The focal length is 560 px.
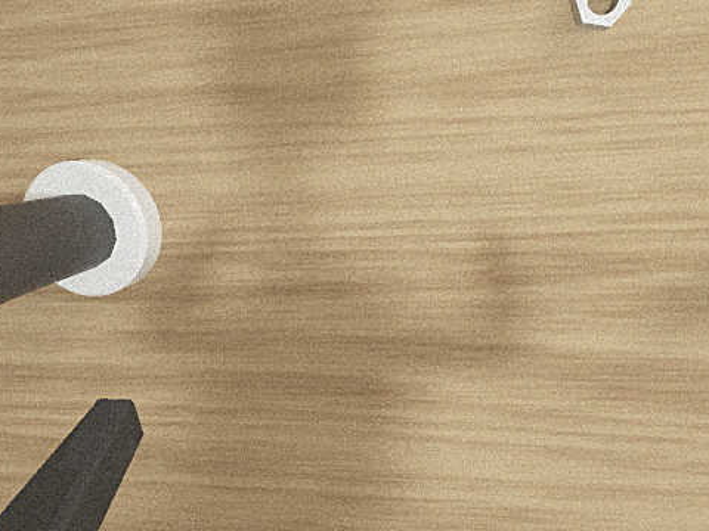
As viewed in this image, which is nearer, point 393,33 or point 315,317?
point 393,33

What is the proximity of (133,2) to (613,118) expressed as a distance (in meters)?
0.298

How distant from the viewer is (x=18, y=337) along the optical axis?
431 millimetres

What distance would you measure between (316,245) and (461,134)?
115 mm

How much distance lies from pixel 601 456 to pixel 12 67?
0.464 m

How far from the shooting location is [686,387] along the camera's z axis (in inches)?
13.26

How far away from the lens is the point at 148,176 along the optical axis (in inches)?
14.98

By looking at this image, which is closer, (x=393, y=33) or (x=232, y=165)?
(x=393, y=33)

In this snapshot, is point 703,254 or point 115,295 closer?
point 703,254

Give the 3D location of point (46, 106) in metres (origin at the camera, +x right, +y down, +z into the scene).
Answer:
(-0.203, -0.105, 0.384)

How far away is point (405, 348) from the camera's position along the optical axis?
0.370 m

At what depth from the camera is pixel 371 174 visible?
1.144 ft

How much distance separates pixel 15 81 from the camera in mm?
385

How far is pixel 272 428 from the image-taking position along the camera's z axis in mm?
405

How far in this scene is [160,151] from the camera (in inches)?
14.75

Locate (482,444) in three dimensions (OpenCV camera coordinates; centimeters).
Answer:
(8.7, 12.1, 37.4)

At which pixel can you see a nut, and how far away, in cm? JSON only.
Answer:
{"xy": [594, 19], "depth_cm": 29.1}

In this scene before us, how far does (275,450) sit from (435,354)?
13.9 cm
